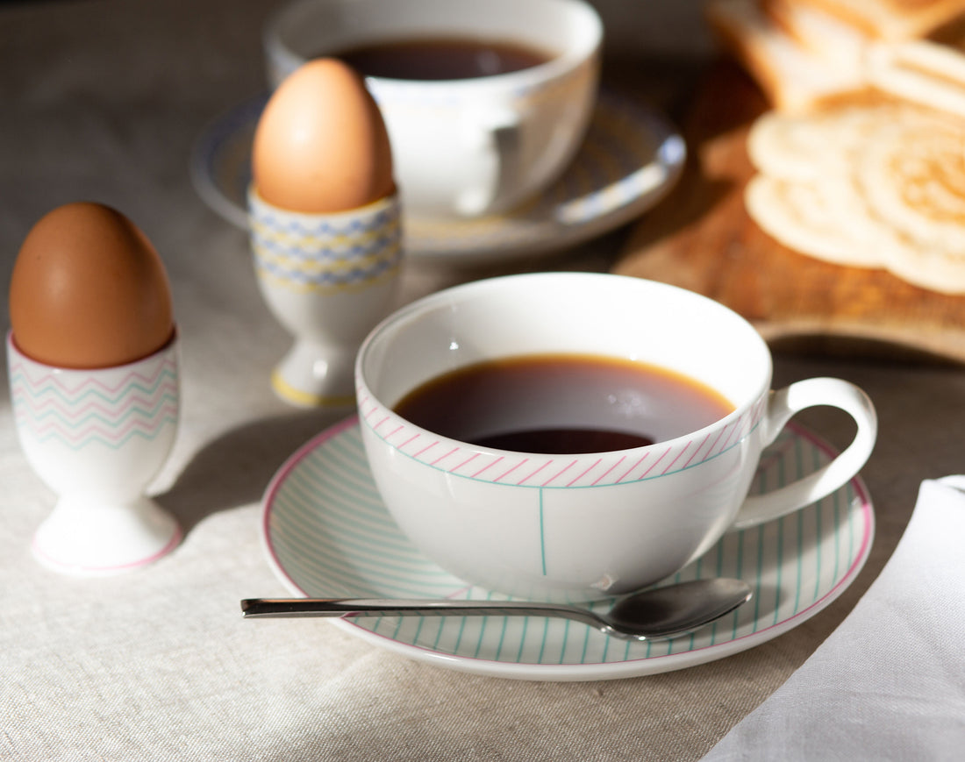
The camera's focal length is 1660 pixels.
More than 1.7 cm wide: is that true of the egg in egg cup near 94,387?
(A) No
(B) Yes
B

Edge to edge, how wide is the brown egg near 89,289?
(A) 2.3 cm
(B) 4.3 cm
B

Between the white teacup near 591,489 and the saucer near 383,562, which object is physically bigger?
(A) the white teacup
(B) the saucer
B

Please tell me the depth of the white teacup near 591,489 as seen from the camera.
(A) 38.6 cm
(B) 61.3 cm
A

